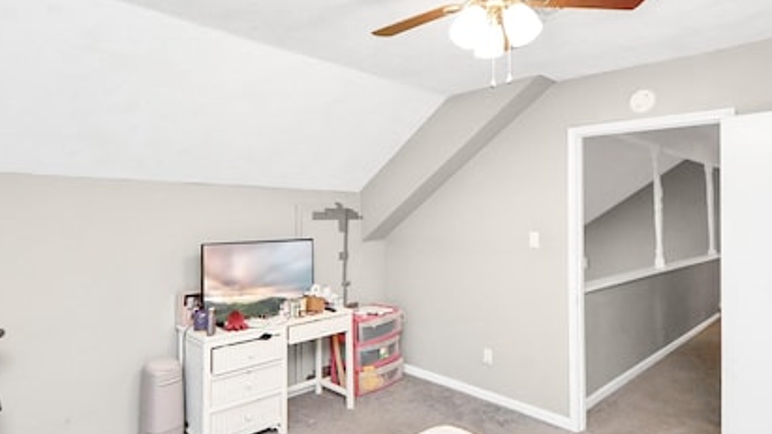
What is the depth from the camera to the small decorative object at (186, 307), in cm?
319.9
